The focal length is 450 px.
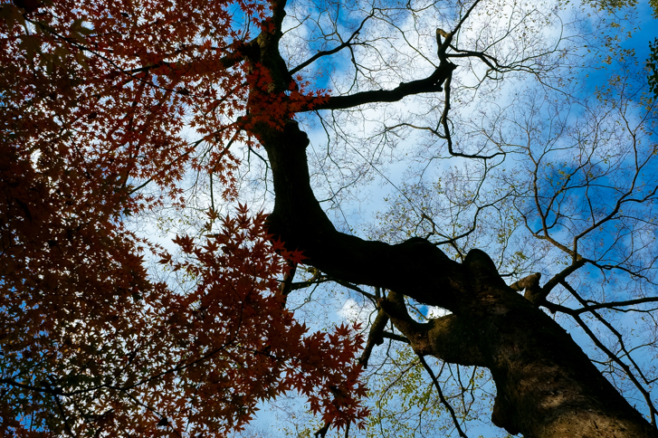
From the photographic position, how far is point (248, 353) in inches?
133

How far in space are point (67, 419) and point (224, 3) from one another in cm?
478

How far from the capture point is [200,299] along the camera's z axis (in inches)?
140

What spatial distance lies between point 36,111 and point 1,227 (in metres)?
1.36

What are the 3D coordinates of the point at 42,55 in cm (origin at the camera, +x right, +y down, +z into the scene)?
(-103, -59, 166)

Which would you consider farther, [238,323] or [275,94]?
[275,94]

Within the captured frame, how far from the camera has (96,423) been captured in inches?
131

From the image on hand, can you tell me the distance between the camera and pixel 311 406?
3.25 meters

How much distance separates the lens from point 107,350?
349 cm

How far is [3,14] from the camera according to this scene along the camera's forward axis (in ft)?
4.92

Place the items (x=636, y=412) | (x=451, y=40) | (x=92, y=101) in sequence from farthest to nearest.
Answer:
(x=451, y=40) → (x=92, y=101) → (x=636, y=412)

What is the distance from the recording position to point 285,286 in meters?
6.31

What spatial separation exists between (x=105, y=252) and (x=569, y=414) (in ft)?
13.3

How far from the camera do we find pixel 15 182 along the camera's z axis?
3796 millimetres

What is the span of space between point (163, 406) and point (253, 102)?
11.8ft

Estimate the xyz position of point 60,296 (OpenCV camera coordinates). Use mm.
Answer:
(-2214, 639, 3809)

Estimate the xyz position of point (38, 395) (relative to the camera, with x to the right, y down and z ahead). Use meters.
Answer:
(-2.03, 1.23, 3.24)

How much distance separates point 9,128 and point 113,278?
1.66 m

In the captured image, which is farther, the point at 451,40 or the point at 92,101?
the point at 451,40

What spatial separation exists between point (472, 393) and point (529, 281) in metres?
2.84

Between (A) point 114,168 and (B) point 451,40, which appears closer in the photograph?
(A) point 114,168

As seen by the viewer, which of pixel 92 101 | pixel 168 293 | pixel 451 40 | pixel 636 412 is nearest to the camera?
pixel 636 412

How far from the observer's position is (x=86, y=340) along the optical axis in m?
3.61
